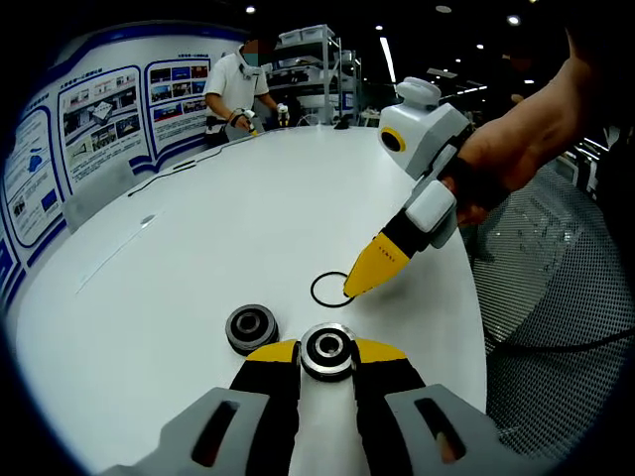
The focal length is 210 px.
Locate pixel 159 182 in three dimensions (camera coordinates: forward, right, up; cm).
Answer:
(61.2, -63.6, 23.5)

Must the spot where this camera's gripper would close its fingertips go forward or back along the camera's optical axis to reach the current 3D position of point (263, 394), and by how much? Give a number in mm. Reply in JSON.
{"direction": "back", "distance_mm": 55}

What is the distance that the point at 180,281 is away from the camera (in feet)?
0.698

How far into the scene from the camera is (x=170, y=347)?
14.2cm

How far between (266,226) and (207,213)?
144 mm

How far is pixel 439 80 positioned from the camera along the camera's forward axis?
3964mm

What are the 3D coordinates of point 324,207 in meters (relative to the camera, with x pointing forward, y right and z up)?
(0.339, 0.004, 0.058)

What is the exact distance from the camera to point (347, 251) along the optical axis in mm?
247

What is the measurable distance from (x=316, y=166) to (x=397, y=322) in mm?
465

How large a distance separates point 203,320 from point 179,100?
8.580ft

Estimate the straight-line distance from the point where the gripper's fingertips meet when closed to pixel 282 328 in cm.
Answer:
6.7

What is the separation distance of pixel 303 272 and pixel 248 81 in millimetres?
1652

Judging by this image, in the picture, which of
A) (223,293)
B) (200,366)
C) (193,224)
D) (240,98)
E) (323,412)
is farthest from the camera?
(240,98)

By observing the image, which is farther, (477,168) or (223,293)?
(223,293)

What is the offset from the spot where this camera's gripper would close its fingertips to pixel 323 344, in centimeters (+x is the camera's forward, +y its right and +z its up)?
(2.0, -0.3, -1.3)

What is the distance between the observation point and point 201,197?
1.365 feet

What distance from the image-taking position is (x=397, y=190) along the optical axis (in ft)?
1.273

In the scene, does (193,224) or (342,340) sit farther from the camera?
(193,224)

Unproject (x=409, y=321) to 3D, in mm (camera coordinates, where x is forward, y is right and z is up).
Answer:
(166, 77, -69)

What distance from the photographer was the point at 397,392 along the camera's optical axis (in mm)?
61

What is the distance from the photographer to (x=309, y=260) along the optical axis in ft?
0.780

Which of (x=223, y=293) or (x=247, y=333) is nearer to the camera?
(x=247, y=333)

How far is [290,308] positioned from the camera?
18.5cm

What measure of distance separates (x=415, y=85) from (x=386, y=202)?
0.754 feet

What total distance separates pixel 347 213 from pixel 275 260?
13.9cm

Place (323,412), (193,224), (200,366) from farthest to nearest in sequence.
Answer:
(193,224) > (200,366) > (323,412)

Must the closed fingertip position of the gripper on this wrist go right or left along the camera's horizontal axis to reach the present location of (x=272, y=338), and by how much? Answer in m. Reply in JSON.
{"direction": "left", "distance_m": 0.043}
